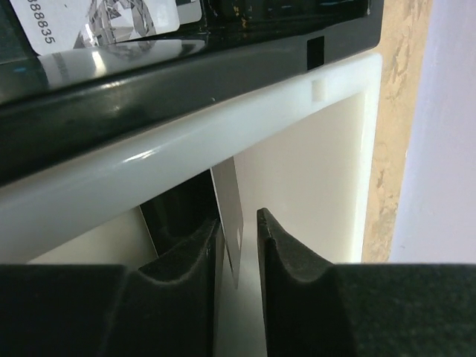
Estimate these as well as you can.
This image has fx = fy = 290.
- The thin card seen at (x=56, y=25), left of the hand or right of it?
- Left
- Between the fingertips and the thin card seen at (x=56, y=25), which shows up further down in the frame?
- The fingertips
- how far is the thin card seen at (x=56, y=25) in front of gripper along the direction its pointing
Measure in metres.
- 0.013 metres
